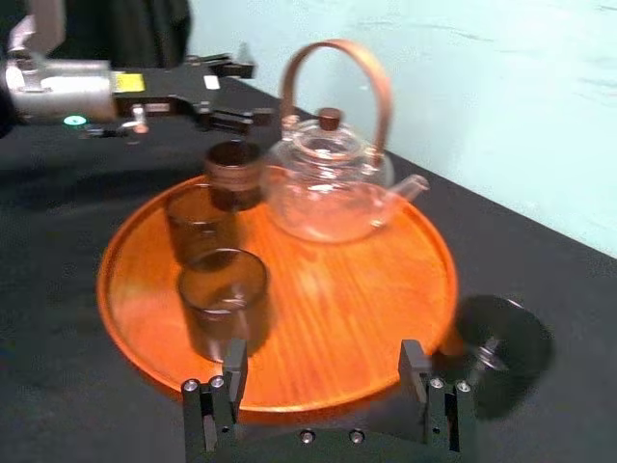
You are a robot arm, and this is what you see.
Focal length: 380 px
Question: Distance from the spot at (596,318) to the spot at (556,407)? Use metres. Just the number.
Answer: 0.120

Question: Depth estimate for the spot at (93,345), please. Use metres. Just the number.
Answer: 0.296

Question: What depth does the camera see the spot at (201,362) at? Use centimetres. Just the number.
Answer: 28.7

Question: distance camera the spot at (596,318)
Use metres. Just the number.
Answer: 0.348

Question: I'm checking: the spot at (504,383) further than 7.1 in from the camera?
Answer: Yep

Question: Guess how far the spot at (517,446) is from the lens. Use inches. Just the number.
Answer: 10.0

